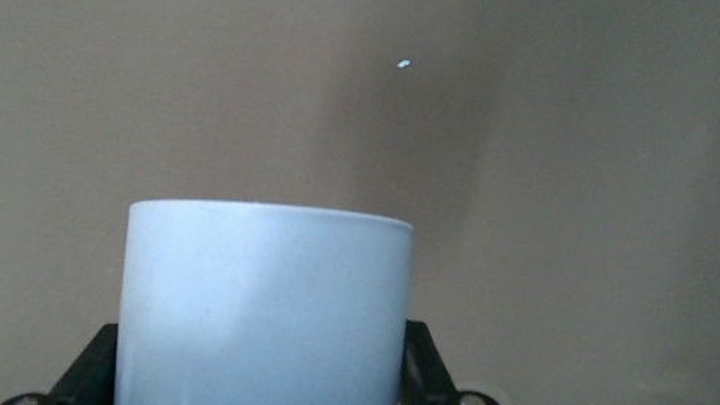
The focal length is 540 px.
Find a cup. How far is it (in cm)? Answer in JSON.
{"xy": [262, 323], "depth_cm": 11.0}
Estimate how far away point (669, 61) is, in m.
0.339
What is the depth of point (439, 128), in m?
0.336
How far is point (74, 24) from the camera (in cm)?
32.9
